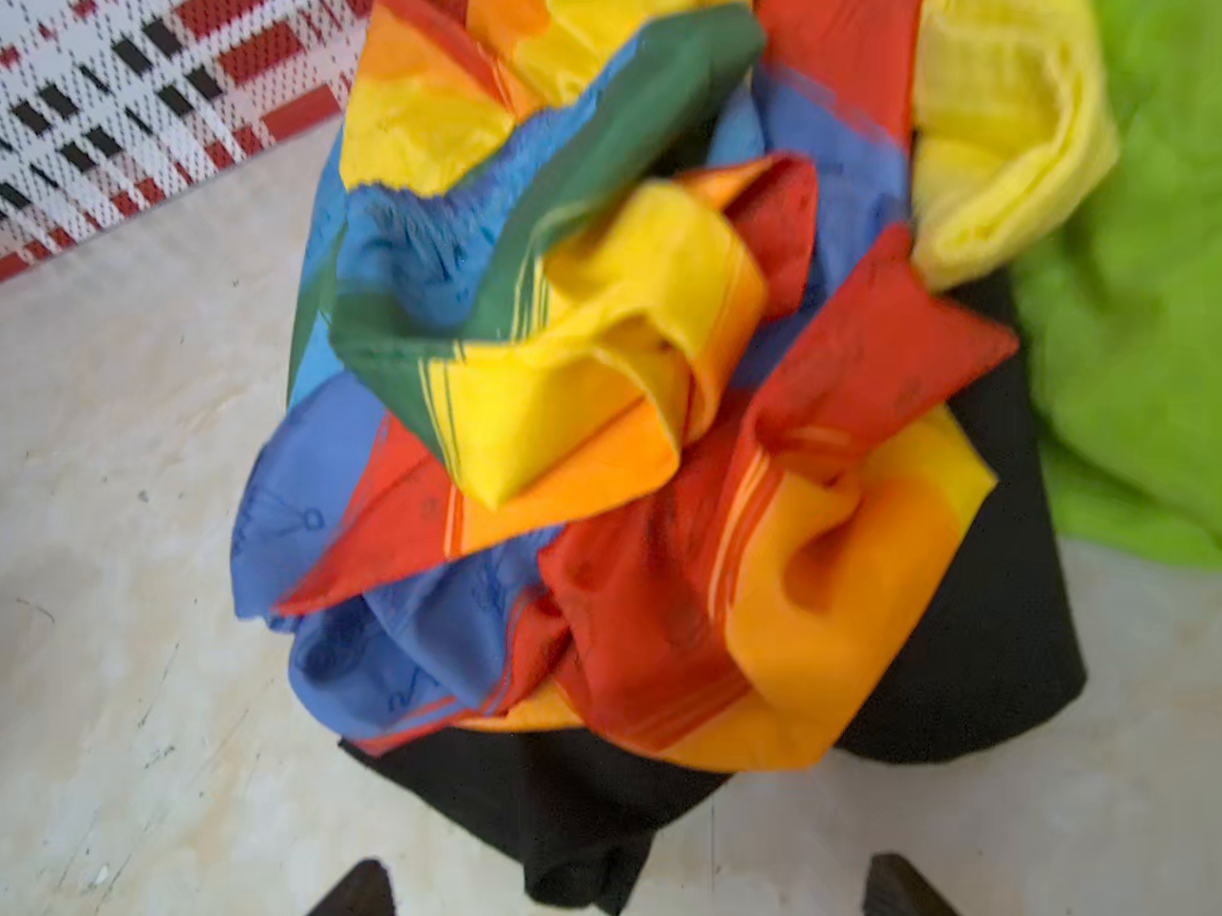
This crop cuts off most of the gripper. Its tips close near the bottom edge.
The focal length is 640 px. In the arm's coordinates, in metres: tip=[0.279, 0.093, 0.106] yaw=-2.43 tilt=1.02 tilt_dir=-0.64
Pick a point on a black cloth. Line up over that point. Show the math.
Black cloth: pixel (591, 820)
Where the gripper would land: (748, 909)
Gap right in the image ≈ -0.034 m
Gap up in the image ≈ 0.019 m
Image right, in the arm's axes = (cos(yaw), sin(yaw)) = (cos(-2.43), sin(-2.43)) = (-0.757, -0.653)
Image up, in the arm's axes = (-sin(yaw), cos(yaw)) = (0.653, -0.757)
Move = gap right · image right + gap up · image up = -0.034 · (-0.757, -0.653) + 0.019 · (0.653, -0.757) = (0.038, 0.008) m
Target = tip + move = (0.279, 0.093) + (0.038, 0.008) = (0.317, 0.101) m
Distance to move = √(0.038² + 0.008²) = 0.039 m
Lined up already (within 0.02 m)? 0.039 ≥ 0.02, so no
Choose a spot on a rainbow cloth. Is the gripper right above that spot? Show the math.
Rainbow cloth: pixel (599, 394)
Where the gripper would land: (748, 909)
Gap right in the image ≈ -0.001 m
Gap up in the image ≈ 0.080 m
Image right, in the arm's axes = (cos(yaw), sin(yaw)) = (cos(-2.43), sin(-2.43)) = (-0.757, -0.653)
Image up, in the arm's axes = (-sin(yaw), cos(yaw)) = (0.653, -0.757)
Move = gap right · image right + gap up · image up = -0.001 · (-0.757, -0.653) + 0.080 · (0.653, -0.757) = (0.053, -0.060) m
Target = tip + move = (0.279, 0.093) + (0.053, -0.060) = (0.332, 0.033) m
Distance to move = √(0.053² + (-0.060)²) = 0.080 m
Lined up (within 0.02 m)? 0.080 ≥ 0.02, so no
